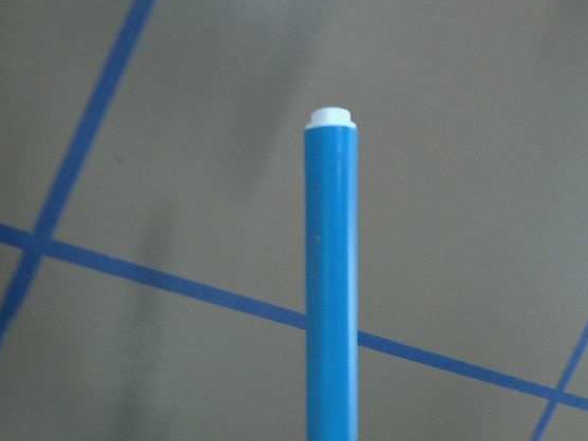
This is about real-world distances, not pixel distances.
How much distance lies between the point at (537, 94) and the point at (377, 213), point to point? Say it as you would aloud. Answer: One hundred forty-one millimetres
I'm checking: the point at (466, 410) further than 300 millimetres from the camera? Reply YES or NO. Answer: YES
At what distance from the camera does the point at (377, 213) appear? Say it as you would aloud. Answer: Three hundred fourteen millimetres
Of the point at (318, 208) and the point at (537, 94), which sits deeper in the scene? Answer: The point at (537, 94)
